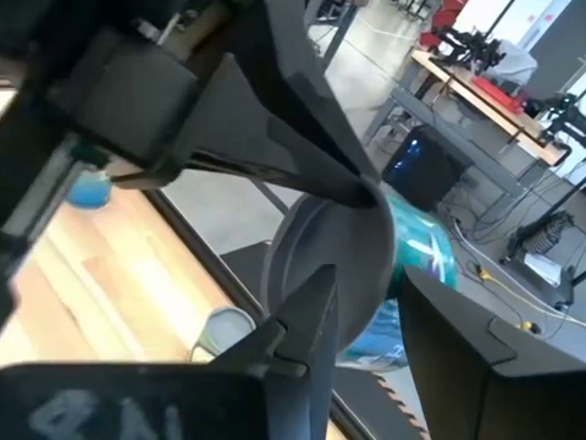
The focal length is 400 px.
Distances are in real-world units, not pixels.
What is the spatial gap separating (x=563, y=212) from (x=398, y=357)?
3.267 metres

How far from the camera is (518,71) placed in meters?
3.455

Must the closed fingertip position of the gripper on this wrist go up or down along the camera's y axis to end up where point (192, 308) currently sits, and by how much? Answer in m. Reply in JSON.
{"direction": "down", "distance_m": 0.110}

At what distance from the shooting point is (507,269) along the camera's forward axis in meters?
2.801

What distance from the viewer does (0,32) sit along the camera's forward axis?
0.232ft

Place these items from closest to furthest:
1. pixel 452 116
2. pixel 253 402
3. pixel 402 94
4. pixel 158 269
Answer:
pixel 253 402 < pixel 158 269 < pixel 402 94 < pixel 452 116

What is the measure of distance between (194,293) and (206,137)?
0.538 metres

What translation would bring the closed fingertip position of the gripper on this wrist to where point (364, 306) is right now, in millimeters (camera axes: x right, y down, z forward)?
(3, 9, 14)

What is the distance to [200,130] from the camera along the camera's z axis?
90mm

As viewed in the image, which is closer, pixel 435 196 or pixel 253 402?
pixel 253 402

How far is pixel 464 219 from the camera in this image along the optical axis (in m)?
3.005

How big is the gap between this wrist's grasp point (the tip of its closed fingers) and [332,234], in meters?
0.041

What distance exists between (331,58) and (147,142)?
407.0 cm

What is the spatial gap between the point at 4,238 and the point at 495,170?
9.946 feet

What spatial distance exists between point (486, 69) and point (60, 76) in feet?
12.121

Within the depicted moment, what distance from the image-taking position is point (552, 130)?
105.53 inches

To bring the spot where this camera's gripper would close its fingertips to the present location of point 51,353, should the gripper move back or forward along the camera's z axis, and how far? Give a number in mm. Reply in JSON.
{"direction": "forward", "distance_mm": 358}

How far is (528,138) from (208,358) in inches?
107.66

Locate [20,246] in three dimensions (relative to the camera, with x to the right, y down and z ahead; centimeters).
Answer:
(-5.3, 0.5, 8.0)

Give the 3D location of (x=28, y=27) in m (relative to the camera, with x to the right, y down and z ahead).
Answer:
(-0.046, -0.033, 0.071)

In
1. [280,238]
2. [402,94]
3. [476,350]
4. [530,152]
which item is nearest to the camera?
[476,350]

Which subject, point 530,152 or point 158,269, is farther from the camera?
point 530,152

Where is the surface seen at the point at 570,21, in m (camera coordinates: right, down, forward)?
(2.734, -1.956, 3.610)

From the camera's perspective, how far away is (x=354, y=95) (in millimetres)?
3698

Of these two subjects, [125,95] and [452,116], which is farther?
[452,116]

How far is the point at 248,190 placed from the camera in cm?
218.5

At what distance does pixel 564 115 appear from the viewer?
8.837 ft
